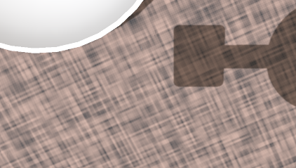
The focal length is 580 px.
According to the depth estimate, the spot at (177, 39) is 0.38 m from the camera.
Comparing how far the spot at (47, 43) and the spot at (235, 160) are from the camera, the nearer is the spot at (47, 43).
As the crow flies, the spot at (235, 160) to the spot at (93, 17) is 0.15 m.
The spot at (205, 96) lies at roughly 0.39 m from the camera.
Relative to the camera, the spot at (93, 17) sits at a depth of 0.35 m.
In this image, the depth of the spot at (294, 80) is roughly 0.38 m.
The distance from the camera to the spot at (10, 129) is 0.40 m.
